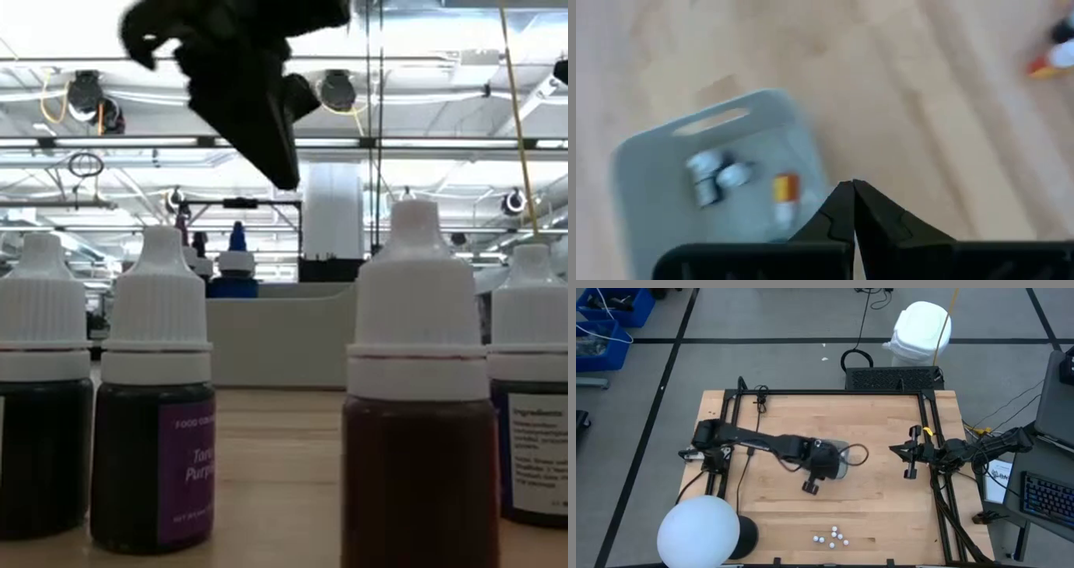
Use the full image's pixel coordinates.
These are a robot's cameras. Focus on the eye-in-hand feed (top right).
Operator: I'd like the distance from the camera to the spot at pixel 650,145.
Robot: 0.177 m
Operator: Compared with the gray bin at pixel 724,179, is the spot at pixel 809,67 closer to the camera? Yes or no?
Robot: no
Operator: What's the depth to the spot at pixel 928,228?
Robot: 0.065 m
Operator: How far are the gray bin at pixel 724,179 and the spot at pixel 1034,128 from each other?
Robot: 0.261 m
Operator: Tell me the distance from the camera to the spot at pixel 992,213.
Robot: 0.210 m
